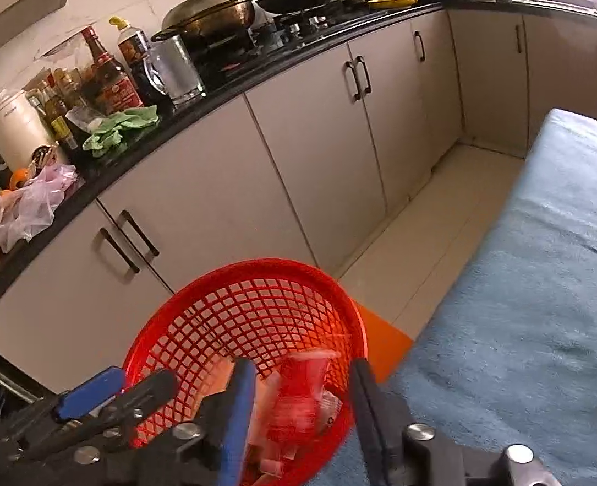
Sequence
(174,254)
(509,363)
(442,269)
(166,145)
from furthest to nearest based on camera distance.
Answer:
(442,269) → (174,254) → (166,145) → (509,363)

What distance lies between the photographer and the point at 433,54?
1.18 m

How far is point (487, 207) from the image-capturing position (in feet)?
4.09

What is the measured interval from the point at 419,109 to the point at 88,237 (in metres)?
1.23

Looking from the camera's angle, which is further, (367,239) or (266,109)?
(367,239)

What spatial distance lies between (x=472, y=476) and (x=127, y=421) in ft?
0.48

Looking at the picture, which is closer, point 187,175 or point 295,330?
point 295,330

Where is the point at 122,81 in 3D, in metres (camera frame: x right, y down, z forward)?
(-0.418, -0.398, 0.669)

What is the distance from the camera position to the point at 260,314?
322 millimetres

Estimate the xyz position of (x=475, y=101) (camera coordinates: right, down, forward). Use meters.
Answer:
(0.860, -0.717, 1.403)

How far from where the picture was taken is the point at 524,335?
175 millimetres

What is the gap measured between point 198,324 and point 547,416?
299mm

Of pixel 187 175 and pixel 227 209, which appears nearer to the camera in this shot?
pixel 187 175

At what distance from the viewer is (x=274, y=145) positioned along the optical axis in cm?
83.0

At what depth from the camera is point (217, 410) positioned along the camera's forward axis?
0.271 ft

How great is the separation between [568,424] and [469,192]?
1.39 m

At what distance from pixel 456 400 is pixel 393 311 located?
93.1cm

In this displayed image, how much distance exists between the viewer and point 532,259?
211 millimetres

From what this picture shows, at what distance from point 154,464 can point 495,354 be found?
0.636 ft

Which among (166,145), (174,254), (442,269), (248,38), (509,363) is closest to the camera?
(509,363)

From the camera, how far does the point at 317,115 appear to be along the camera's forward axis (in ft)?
2.92

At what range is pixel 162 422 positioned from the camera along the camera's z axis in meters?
0.26

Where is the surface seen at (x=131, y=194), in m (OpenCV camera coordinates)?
(-0.335, -0.105, 0.621)
